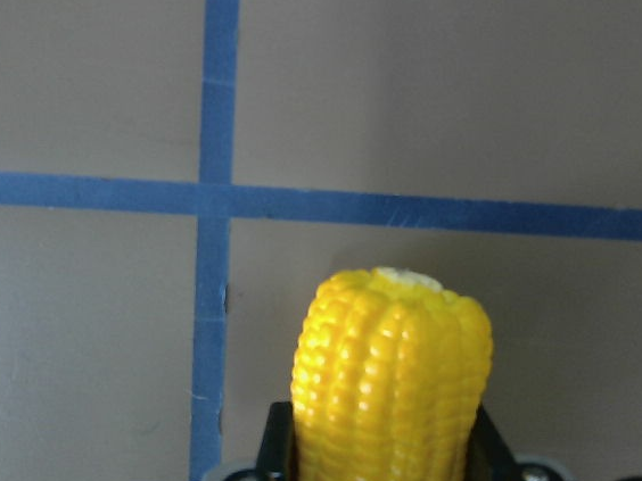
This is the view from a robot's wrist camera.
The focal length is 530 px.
pixel (310,221)-pixel (437,469) closer to camera: pixel (437,469)
corn in view: 1
